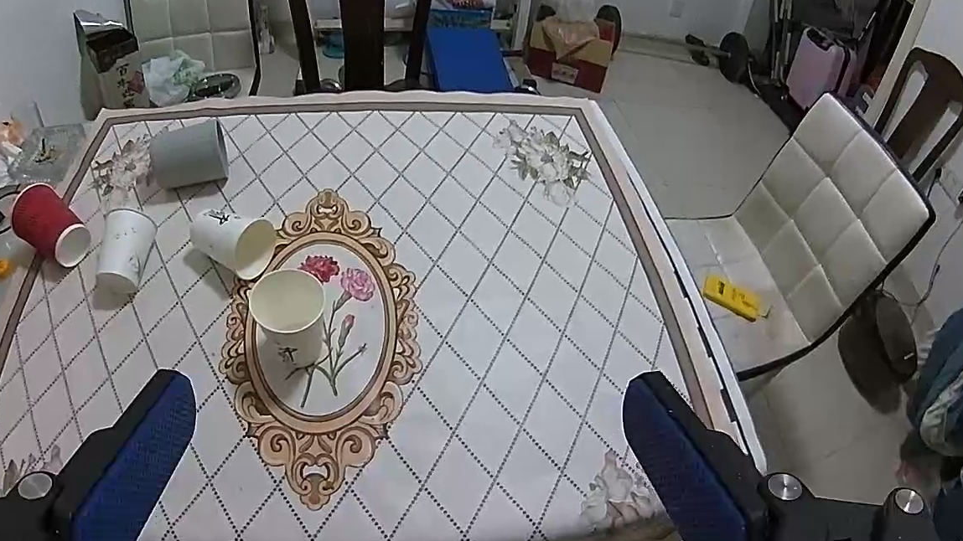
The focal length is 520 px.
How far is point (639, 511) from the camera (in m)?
0.412
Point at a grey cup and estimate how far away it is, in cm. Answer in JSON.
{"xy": [190, 155], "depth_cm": 64.6}
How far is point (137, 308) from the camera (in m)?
0.551
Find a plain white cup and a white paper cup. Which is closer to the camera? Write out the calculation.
Plain white cup: pixel (283, 299), depth ≈ 47.5 cm
White paper cup: pixel (129, 234), depth ≈ 55.3 cm
Depths: 47.5 < 55.3
Answer: plain white cup
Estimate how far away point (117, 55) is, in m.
1.097
